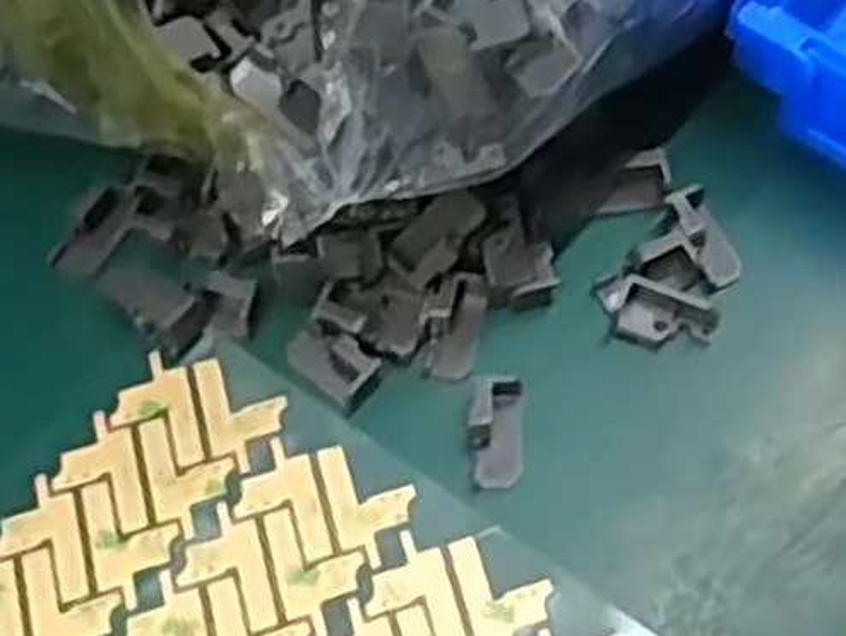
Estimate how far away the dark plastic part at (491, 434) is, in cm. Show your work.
Edge pixels: (494, 376), (494, 491)
True span ≈ 2.3 cm
Span in the image = 491 − 376 = 115 px
Focal length ≈ 1310 px
Distance from the camera = focal length × true span ÷ span in the image = 1310 × 2.3 ÷ 115 = 26.2 cm
